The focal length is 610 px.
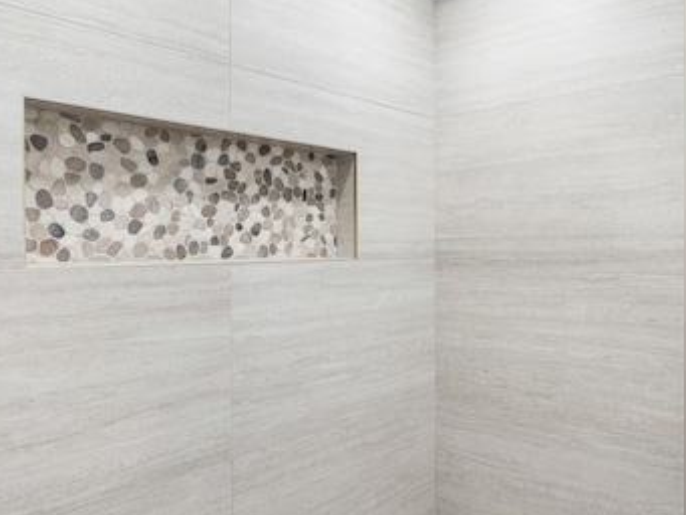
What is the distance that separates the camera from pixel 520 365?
86.0 inches

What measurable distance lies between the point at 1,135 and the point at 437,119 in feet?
5.18

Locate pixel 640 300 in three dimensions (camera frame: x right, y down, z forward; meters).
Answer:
(0.95, 0.14, 1.88)

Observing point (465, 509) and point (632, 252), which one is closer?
point (632, 252)

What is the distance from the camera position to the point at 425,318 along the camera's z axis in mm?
2408

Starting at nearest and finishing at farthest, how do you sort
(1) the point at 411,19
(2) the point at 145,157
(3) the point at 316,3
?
(2) the point at 145,157, (3) the point at 316,3, (1) the point at 411,19

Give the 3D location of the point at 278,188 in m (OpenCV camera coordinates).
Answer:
(-0.20, -0.23, 2.03)

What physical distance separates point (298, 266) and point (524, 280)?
824mm

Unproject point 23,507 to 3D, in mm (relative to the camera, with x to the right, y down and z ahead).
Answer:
(-681, 539, 1386)

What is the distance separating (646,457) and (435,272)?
100 cm

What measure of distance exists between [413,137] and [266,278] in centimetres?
88

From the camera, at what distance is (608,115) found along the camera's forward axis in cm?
194

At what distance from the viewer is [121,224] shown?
1.64 m

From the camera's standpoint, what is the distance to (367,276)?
217cm

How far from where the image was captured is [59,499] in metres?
1.44

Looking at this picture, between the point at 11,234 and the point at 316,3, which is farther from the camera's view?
the point at 316,3

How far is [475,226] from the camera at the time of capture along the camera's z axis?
2307 millimetres

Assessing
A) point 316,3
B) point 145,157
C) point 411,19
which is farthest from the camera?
point 411,19

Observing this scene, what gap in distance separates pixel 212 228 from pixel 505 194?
1062 millimetres

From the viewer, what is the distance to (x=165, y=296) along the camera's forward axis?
162 centimetres

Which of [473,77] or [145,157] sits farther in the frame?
[473,77]

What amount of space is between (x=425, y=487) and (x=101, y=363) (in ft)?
4.79

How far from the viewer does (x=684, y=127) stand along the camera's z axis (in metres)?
1.78
